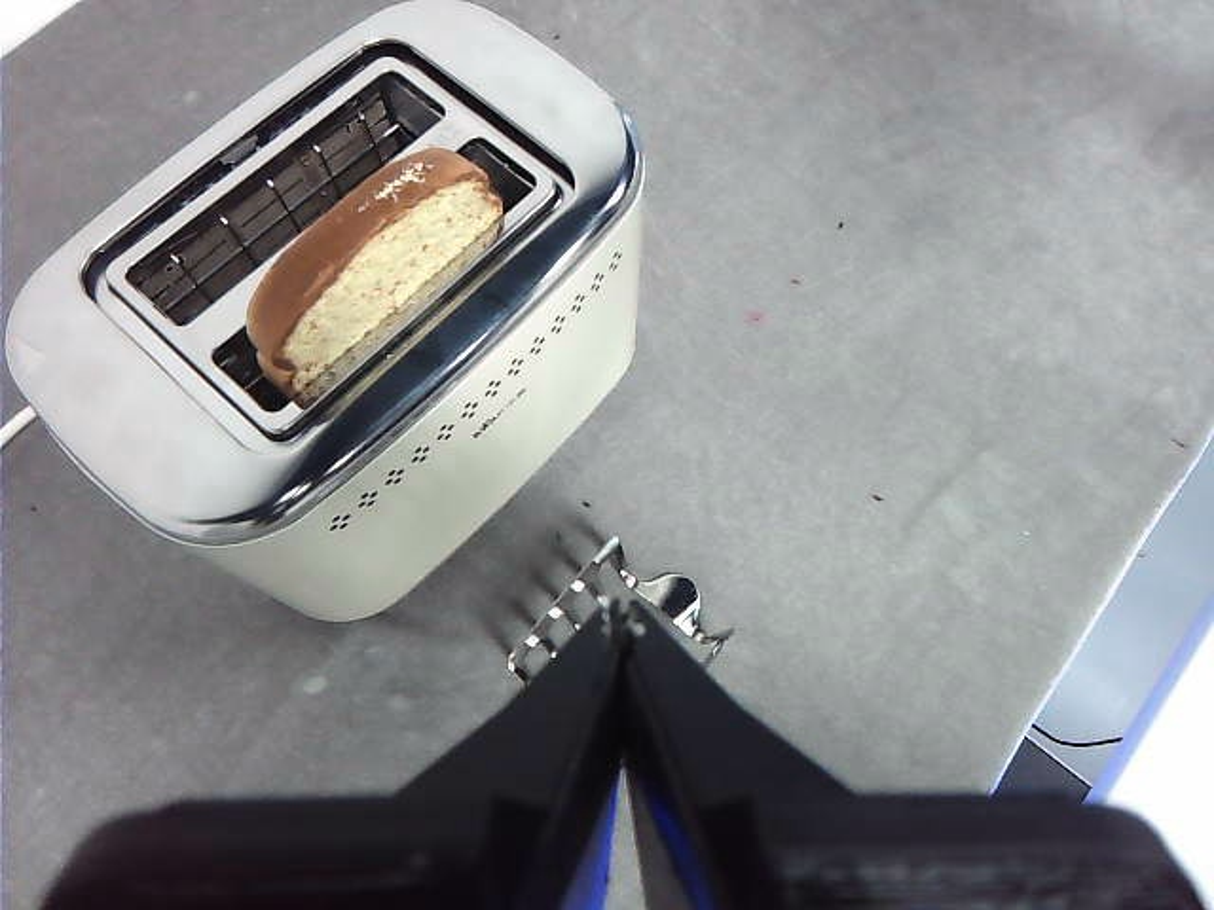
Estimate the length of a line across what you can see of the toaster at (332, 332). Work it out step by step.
Physical size: about 25.3 cm
Opposite edges: (129, 512), (604, 93)
Size in pixels = sqrt((604 - 129)^2 + (512 - 93)^2) = 633 px
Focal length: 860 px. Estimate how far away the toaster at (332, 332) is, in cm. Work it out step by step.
Distance = focal length * physical size / size in pixels = 860 * 25.3 / 633 = 34.4 cm
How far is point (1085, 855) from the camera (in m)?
0.052
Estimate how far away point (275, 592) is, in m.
0.392
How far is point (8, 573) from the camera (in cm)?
47.6
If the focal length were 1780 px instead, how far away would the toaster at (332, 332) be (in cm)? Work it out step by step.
Distance = focal length * physical size / size in pixels = 1780 * 25.3 / 633 = 71.1 cm
